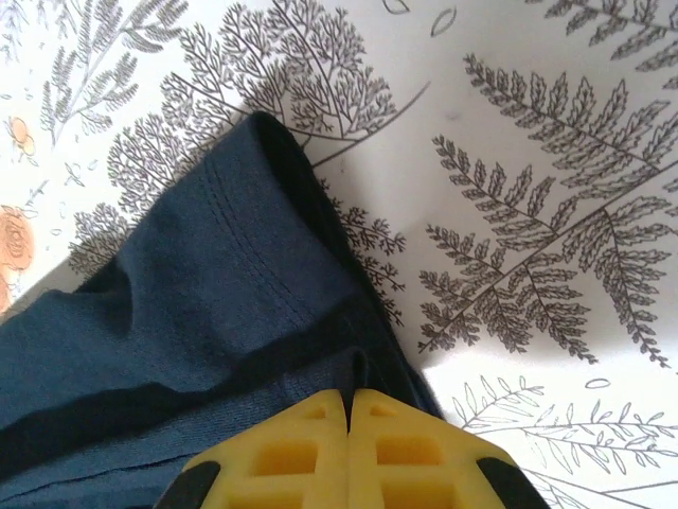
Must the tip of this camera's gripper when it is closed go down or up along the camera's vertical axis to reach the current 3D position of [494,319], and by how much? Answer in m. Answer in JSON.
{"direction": "up", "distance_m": 0.020}

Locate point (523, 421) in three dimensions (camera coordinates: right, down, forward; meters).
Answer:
(0.045, 0.042, 0.102)

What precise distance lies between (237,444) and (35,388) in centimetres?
17.7

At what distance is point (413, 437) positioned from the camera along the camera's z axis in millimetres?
70

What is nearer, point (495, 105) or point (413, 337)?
point (495, 105)

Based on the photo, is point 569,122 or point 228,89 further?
point 228,89

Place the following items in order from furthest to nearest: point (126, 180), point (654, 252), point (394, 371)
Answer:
1. point (126, 180)
2. point (394, 371)
3. point (654, 252)

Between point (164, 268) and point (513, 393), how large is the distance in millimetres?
112

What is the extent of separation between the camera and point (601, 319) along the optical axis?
90mm

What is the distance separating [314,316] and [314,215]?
2.9 centimetres

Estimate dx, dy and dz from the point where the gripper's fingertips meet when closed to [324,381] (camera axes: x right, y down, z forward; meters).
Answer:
(-0.006, -0.002, 0.017)

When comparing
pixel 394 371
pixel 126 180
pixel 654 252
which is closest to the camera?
pixel 654 252

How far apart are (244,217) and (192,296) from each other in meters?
0.036

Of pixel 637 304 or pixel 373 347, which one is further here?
pixel 373 347

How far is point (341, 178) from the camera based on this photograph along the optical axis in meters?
0.109

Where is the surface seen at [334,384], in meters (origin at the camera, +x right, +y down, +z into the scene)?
(-0.002, 0.034, 0.107)

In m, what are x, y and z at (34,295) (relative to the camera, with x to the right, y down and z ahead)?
(-0.143, 0.019, 0.191)

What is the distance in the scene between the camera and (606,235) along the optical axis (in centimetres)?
8.6

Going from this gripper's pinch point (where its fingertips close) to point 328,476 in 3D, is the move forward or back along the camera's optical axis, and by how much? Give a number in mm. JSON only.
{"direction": "back", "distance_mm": 35}

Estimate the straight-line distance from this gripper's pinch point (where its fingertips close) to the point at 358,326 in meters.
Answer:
0.026

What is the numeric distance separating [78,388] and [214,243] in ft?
0.359

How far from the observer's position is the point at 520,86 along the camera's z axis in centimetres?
8.7

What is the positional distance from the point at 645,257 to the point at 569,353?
27mm

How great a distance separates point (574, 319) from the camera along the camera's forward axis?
0.302ft

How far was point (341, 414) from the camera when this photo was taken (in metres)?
0.079

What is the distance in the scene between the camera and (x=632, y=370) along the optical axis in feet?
0.292

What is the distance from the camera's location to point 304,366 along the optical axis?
12.0 centimetres
